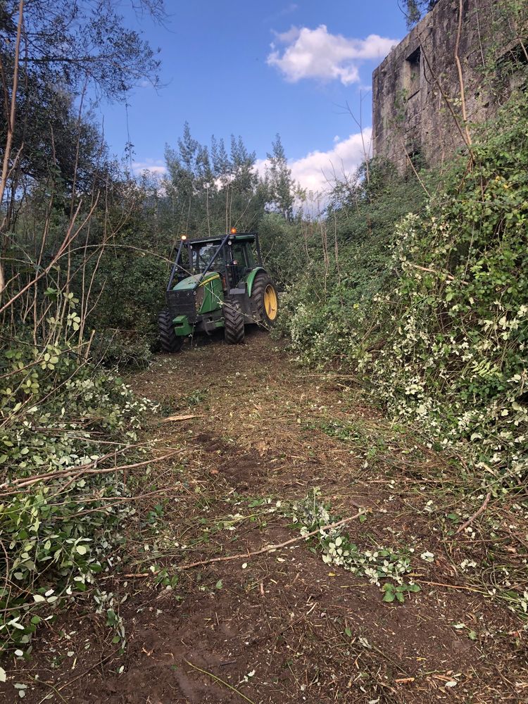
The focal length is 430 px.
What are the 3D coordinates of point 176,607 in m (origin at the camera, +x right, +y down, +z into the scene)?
(-0.46, 1.34, 2.25)

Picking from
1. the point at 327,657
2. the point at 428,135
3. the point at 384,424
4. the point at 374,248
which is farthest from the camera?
the point at 428,135

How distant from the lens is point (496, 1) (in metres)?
8.13

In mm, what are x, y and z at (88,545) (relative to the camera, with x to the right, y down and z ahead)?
(-1012, 1113, 2467)

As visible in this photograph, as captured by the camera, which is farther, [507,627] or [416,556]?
[416,556]

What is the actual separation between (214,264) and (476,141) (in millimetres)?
5382

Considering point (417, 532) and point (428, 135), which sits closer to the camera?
point (417, 532)

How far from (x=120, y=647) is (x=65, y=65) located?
23.7ft

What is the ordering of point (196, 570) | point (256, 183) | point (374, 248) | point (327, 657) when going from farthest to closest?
point (256, 183), point (374, 248), point (196, 570), point (327, 657)

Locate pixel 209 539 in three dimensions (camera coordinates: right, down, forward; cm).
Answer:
(-35, 121, 276)

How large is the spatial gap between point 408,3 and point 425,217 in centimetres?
1239

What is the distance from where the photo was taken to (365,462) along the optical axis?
3.57 m

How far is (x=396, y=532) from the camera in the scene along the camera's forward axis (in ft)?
9.04

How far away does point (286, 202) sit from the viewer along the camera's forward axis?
22703 mm

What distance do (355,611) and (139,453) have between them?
231cm

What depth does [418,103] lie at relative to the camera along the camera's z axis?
11648mm

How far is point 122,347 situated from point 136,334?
4.95ft

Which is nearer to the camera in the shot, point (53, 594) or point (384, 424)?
point (53, 594)

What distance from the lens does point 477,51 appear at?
8.62 meters

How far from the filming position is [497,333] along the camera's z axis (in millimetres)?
3605

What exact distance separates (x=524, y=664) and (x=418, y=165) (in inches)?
435

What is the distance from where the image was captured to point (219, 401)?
530cm

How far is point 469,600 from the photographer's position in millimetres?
2254
